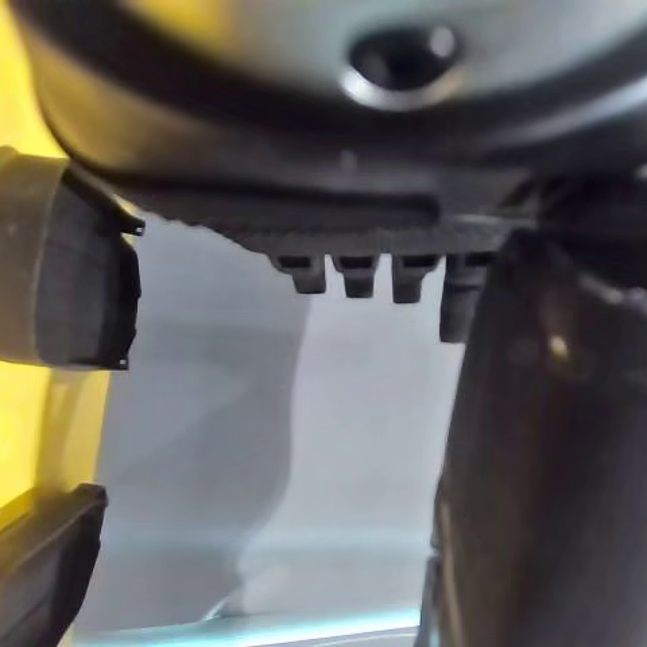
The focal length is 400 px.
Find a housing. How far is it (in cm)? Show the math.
Location: (39, 263)
Edges: (32, 365), (57, 160)
Size in the image = √((57 − 32)² + (365 − 160)²) = 207 px
Real size ≈ 12.7 cm
Distance from the camera = focal length × real size ÷ size in the image = 400 × 12.7 ÷ 207 = 24.5 cm
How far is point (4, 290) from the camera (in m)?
0.215
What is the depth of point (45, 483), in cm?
36.0
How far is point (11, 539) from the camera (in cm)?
27.2
